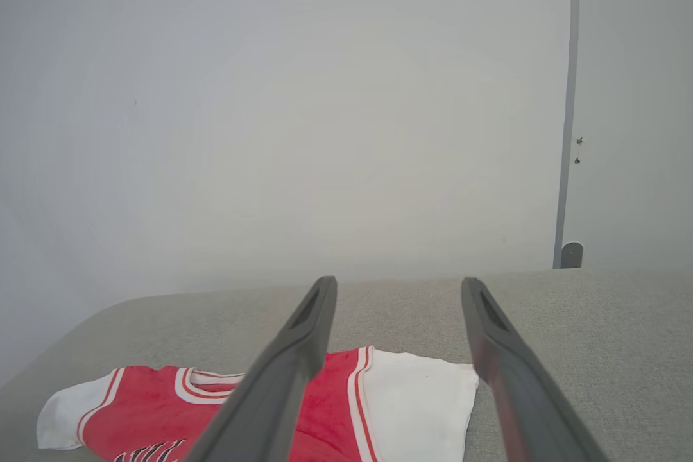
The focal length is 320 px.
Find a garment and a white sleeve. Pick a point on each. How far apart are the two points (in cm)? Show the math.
Garment: pixel (387, 400), depth ~ 30.7 cm
White sleeve: pixel (419, 389), depth ~ 31.2 cm
Offset across the image ~ 3.2 cm
Depth offset = 31.2 - 30.7 = 0.5 cm
Straight-line distance = sqrt(offset across the image**2 + depth offset**2) = sqrt(3.2**2 + 0.5**2) = 3.2 cm
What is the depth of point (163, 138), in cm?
60.4
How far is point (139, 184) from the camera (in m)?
0.656
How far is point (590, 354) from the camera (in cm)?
32.6
